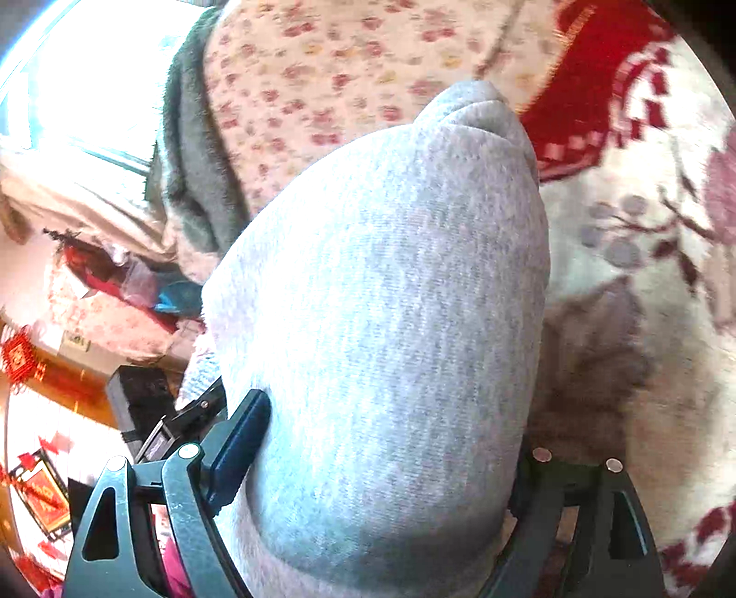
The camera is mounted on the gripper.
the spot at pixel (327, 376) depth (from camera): 7.7 centimeters
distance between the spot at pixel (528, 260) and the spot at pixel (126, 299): 135.0 centimeters
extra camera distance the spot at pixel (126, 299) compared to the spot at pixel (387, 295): 82.0 centimeters
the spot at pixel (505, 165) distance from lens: 7.3 centimeters
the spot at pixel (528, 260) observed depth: 6.9 centimeters
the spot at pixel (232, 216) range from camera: 58.9 centimeters
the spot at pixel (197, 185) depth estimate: 56.7 centimeters
